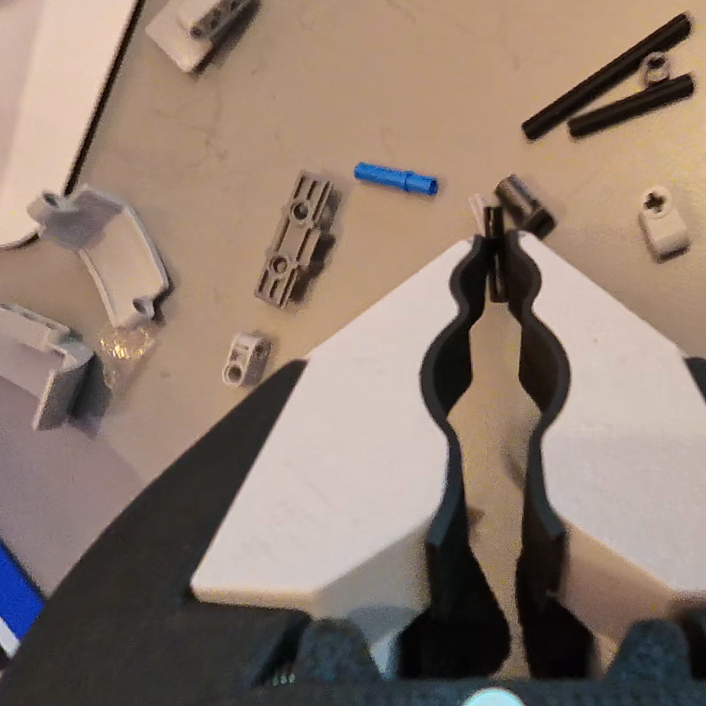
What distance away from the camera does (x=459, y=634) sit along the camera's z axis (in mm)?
159

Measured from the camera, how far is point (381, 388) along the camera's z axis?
9.2cm

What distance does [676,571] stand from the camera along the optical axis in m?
0.060

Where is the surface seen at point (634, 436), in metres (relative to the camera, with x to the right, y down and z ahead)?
(0.037, 0.011, 0.075)

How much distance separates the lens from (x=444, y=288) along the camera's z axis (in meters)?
0.110

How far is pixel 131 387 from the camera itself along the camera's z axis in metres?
0.219

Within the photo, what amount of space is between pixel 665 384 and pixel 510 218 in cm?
7.8

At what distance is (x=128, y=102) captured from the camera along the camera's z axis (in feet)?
0.717

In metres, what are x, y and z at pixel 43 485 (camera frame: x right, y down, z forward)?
(-0.096, 0.042, 0.239)

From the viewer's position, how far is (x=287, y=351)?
0.619ft

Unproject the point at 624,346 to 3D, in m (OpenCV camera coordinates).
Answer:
(0.043, -0.001, 0.090)

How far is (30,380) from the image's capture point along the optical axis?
23.9cm

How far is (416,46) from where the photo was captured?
6.48 inches
